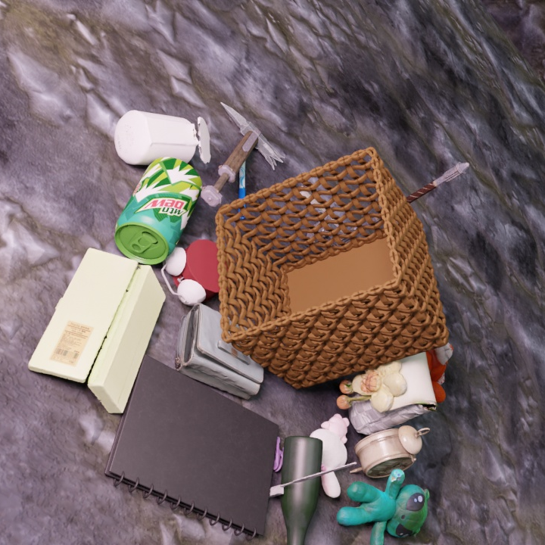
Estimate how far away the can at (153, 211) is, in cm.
96.4
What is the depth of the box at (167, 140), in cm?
103.9
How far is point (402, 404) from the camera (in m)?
1.03
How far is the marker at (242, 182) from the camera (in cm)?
117.6
